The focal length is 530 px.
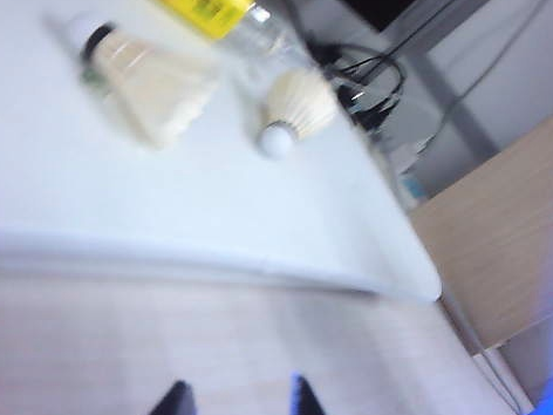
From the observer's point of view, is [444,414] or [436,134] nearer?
[444,414]

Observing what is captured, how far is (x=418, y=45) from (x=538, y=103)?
0.230 metres

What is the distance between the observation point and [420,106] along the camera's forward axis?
2.945 feet

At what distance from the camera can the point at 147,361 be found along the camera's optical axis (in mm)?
300

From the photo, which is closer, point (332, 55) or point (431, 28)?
point (332, 55)

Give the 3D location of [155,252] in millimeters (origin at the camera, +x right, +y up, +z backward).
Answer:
(-61, -23, -272)

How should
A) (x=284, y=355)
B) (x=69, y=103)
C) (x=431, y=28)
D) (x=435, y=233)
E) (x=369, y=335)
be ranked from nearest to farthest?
1. (x=69, y=103)
2. (x=284, y=355)
3. (x=369, y=335)
4. (x=435, y=233)
5. (x=431, y=28)

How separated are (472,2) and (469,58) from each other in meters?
0.091

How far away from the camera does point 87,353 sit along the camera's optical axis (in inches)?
10.84

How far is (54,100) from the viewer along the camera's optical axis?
0.271 meters

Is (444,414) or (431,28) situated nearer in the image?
(444,414)

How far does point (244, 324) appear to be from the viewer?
383 mm

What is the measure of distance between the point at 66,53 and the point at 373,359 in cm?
36.2

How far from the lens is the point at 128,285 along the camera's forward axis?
0.322 meters

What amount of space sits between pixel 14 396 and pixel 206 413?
4.32 inches

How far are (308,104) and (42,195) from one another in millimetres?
256

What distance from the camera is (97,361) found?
27.7 cm

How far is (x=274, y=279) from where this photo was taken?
0.405 meters

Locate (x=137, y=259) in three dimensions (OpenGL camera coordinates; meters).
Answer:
(-0.073, -0.027, -0.286)

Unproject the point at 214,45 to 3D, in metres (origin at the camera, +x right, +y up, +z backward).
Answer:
(-0.056, 0.149, -0.483)

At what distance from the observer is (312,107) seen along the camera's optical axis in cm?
43.8

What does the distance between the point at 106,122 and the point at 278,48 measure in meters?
0.260

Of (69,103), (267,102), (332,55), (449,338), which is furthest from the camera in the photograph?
(332,55)
